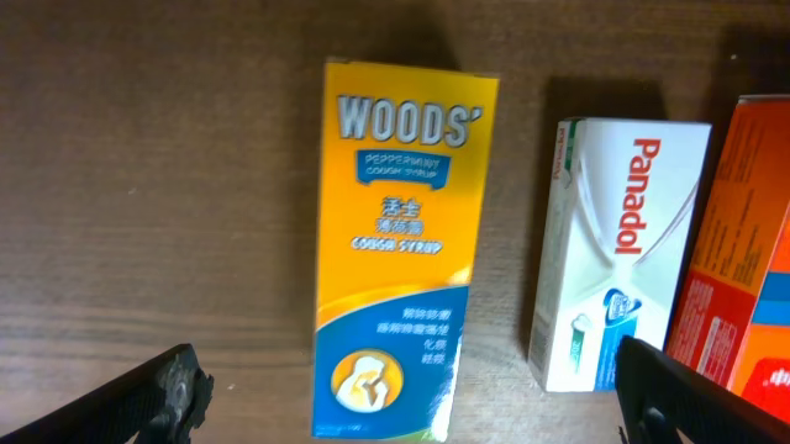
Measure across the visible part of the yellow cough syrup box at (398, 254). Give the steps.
True span ≈ 5.5 cm
Endpoints: (319, 247), (471, 262)
Span in the image = √((471 - 319)² + (262 - 247)²) = 153 px
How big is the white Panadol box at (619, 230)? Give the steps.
True span ≈ 11.8 cm
Endpoints: (599, 389), (634, 120)
Span in the image = √((634 - 599)² + (389 - 120)²) = 271 px
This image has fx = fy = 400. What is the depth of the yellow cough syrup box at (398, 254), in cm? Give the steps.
Depth = focal length × true span / span in the image = 400 × 5.5 / 153 = 14.4 cm
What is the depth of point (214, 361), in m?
0.194
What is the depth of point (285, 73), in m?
0.166
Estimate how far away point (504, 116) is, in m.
0.174
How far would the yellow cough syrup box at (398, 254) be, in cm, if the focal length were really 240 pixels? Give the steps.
Depth = focal length × true span / span in the image = 240 × 5.5 / 153 = 8.6 cm
